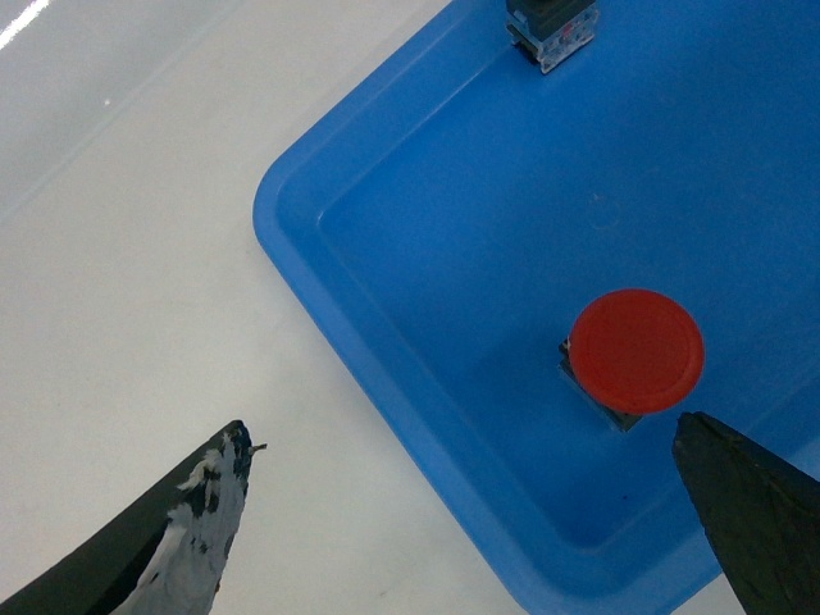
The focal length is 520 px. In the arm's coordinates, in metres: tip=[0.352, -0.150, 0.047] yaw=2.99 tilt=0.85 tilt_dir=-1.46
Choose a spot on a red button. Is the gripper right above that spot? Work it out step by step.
Red button: pixel (637, 350)
Spot straight below the gripper: (532, 451)
Error right in the picture ≈ 0.039 m
Error up in the picture ≈ 0.026 m
Picture right, in the arm's axes = (cos(yaw), sin(yaw)) = (cos(2.99), sin(2.99)) = (-0.989, 0.151)
Picture up, in the arm's axes = (-sin(yaw), cos(yaw)) = (-0.151, -0.989)
Move = error right × picture right + error up × picture up = 0.039 × (-0.989, 0.151) + 0.026 × (-0.151, -0.989) = (-0.042, -0.020) m
Goal = tip + move = (0.352, -0.150) + (-0.042, -0.020) = (0.310, -0.170) m
Distance to move = √((-0.042)² + (-0.020)²) = 0.047 m
Lined up (within 0.02 m)? 0.047 ≥ 0.02, so no
